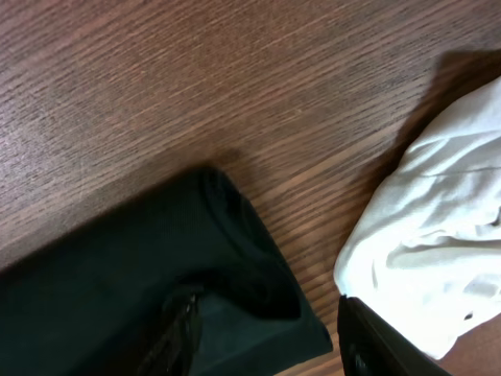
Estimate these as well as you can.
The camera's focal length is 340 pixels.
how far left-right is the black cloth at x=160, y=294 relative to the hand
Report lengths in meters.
0.054 to the left
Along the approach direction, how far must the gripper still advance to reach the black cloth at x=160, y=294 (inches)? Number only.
2.3
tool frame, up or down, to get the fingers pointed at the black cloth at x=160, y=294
down
